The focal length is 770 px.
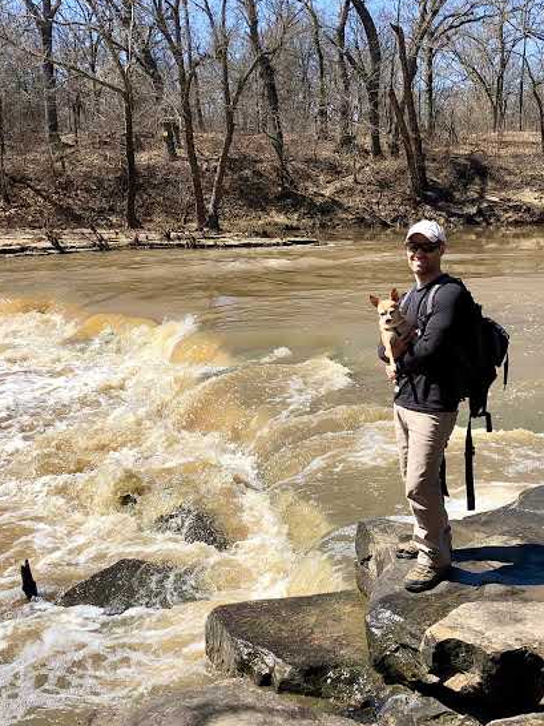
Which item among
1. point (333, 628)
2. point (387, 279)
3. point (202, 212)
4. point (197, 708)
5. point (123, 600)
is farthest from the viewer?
point (202, 212)

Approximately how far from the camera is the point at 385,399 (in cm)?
805

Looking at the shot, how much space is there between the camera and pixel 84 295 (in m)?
14.5

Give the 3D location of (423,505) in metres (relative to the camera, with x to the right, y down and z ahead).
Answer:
(0.74, 0.70, 3.71)

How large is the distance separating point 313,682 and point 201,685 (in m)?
0.78

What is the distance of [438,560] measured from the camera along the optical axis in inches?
152

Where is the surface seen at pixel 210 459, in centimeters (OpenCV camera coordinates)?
(-60, 95, 753)

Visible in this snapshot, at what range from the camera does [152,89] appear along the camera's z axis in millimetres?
28496

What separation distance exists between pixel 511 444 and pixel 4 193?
2628 cm

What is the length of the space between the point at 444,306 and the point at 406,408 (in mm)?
546

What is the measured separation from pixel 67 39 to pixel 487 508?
3498 cm

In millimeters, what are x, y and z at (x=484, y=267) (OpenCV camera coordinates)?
(4836, -2145, 17676)

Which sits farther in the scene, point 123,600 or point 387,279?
point 387,279

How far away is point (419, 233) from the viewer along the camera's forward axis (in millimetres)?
3480

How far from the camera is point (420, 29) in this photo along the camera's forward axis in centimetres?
2918

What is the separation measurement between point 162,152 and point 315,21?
8.39 meters

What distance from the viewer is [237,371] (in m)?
9.32

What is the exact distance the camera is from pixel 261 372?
919cm

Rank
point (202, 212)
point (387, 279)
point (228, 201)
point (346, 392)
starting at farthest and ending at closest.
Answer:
point (228, 201) > point (202, 212) > point (387, 279) > point (346, 392)

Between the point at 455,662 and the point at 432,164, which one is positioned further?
the point at 432,164

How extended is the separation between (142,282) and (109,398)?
6622 mm

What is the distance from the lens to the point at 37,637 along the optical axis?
4996mm

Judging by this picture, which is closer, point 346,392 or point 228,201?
point 346,392
